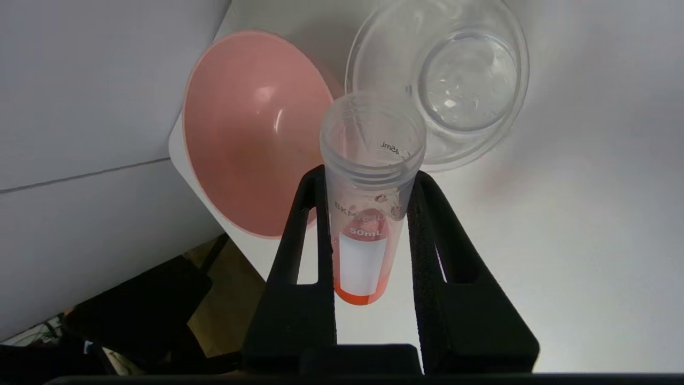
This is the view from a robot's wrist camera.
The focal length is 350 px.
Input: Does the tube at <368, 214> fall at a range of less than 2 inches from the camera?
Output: No
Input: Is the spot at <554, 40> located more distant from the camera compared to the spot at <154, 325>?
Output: No
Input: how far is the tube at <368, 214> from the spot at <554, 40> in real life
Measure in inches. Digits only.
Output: 7.3
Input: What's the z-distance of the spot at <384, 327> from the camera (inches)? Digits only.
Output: 13.1
